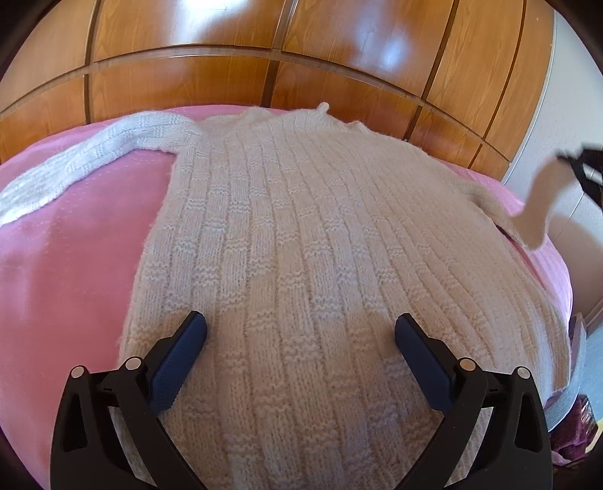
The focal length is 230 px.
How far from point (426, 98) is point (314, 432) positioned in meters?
0.673

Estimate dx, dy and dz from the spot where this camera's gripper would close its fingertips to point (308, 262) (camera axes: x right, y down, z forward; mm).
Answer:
(3, -29, 3)

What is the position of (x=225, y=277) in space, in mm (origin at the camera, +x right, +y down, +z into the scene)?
(-41, 14, 118)

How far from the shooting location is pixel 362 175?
9.05 inches

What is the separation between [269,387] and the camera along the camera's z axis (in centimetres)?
8.5

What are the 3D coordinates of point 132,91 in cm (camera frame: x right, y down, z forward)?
(-31.8, -30.1, 27.0)

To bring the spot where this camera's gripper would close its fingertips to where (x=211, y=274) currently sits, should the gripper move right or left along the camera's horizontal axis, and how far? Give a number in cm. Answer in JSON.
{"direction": "left", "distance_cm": 4.8}

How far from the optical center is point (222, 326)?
0.331 feet

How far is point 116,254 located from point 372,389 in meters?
0.146

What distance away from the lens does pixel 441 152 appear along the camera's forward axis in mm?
581

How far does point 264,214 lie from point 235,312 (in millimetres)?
73

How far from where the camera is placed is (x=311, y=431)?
74 millimetres

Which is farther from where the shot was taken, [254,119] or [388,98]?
[388,98]

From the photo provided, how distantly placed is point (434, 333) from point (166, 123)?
30.4cm

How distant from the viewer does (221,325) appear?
101 millimetres

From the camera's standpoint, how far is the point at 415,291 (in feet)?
0.442

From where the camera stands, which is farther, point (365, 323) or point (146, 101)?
point (146, 101)

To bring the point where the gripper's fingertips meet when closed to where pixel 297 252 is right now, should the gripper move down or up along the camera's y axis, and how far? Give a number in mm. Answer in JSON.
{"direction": "up", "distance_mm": 34}

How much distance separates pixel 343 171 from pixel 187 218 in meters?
0.156

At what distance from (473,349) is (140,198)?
243 millimetres

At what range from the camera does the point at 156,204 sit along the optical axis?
0.134 metres

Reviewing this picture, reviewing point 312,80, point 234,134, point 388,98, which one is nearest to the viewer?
point 234,134

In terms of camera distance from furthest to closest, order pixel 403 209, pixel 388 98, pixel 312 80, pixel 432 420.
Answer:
pixel 388 98
pixel 312 80
pixel 403 209
pixel 432 420

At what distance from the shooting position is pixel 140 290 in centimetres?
9.4

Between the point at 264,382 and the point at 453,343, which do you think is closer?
the point at 264,382

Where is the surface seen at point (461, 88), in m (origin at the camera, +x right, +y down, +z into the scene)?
(0.452, -0.464, 0.427)

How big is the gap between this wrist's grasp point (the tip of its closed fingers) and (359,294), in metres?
0.034
